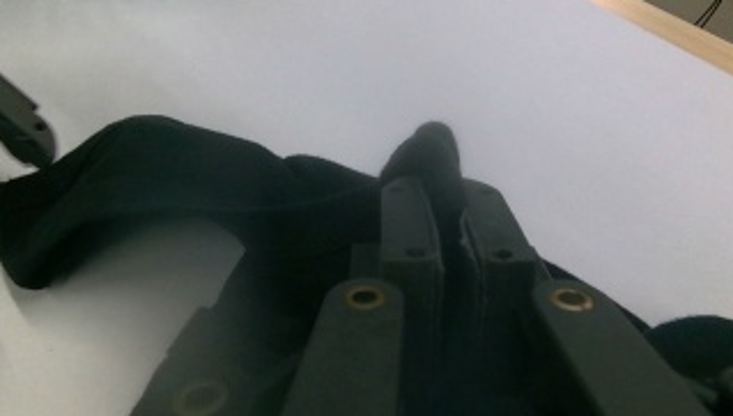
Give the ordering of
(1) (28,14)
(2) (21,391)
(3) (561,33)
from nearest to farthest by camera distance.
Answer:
(2) (21,391), (1) (28,14), (3) (561,33)

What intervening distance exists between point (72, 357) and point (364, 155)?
14.2 cm

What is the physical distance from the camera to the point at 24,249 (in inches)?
7.06

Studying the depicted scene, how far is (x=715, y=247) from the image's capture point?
0.224m

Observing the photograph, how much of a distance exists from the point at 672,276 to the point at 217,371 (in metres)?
0.213

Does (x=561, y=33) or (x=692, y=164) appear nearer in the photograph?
(x=692, y=164)

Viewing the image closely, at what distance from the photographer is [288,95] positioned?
27.0 cm

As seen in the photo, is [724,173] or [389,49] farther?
[389,49]

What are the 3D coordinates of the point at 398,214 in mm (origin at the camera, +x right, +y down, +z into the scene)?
(6, 1, 91)

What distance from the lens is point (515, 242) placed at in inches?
3.22

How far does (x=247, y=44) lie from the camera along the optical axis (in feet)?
0.980

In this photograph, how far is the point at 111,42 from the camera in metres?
0.288

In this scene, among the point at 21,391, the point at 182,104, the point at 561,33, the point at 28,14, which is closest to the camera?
the point at 21,391

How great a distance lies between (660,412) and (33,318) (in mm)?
194

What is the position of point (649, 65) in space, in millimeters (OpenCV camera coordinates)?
(193, -97, 326)

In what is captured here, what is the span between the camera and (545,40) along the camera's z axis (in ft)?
1.101

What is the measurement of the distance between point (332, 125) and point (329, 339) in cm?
20.4

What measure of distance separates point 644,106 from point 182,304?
0.909 feet

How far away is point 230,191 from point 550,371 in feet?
0.436

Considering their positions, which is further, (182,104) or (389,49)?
(389,49)

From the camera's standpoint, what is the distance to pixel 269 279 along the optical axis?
165 mm

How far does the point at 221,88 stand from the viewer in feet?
0.883

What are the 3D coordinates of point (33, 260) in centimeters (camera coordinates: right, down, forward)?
(-11.5, 1.8, 17.8)
